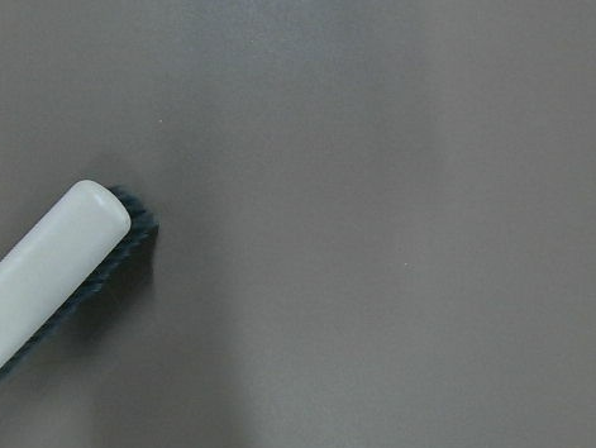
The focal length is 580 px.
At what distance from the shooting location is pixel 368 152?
36.4 centimetres

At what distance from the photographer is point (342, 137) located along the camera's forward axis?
0.36 metres

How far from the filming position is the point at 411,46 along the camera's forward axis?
36.7 cm

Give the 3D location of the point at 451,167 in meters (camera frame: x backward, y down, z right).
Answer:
(-0.363, -0.035, 0.095)

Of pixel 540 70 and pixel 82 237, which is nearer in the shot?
pixel 82 237

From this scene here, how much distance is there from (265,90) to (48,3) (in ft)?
0.47

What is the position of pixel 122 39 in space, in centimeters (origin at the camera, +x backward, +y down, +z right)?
(-36.9, -11.4, -10.9)

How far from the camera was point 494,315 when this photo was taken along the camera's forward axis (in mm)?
358

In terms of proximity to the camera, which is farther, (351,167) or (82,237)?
(351,167)

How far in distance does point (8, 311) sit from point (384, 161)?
0.23 meters

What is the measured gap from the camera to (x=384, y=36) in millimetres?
367

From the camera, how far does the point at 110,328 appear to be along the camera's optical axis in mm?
360

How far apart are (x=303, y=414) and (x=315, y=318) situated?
6.0 centimetres

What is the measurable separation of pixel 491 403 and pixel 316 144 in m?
0.19

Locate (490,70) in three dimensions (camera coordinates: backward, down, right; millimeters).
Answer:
(-366, -95, 119)

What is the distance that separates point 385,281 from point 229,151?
126mm

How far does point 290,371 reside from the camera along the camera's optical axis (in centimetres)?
35.8

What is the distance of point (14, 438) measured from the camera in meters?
0.36

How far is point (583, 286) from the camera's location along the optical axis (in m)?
0.36

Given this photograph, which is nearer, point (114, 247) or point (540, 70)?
point (114, 247)

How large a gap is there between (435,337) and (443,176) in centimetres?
9.9
